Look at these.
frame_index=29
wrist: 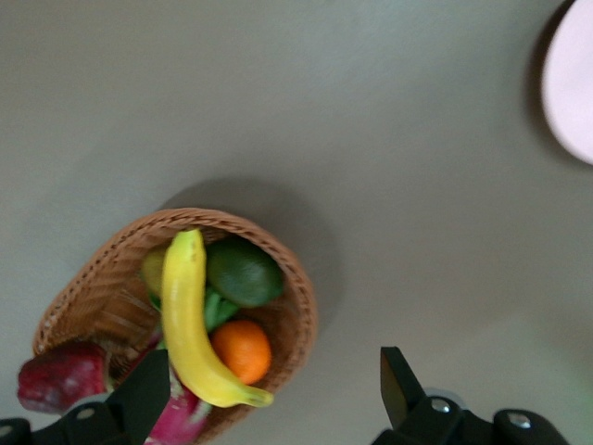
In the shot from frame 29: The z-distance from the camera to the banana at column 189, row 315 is thirty-five centimetres.
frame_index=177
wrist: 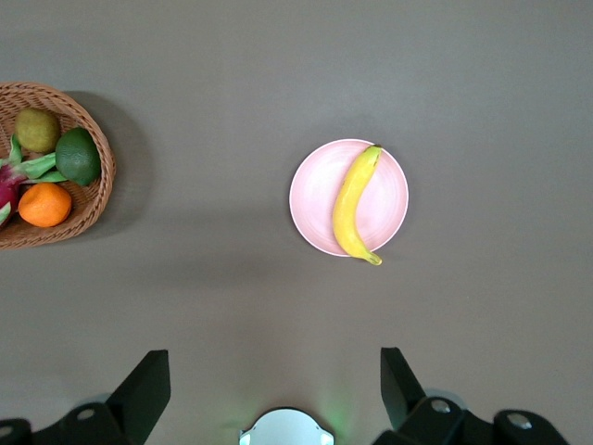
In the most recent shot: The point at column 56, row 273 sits sixty-six centimetres from the camera.
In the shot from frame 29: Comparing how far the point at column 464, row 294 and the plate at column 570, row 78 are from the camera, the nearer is the plate at column 570, row 78.
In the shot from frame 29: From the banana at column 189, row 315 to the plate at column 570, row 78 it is forty-four centimetres.
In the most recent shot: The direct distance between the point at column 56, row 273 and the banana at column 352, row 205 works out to fifty-six centimetres.
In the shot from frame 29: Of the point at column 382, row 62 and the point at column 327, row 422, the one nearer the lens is the point at column 382, row 62.
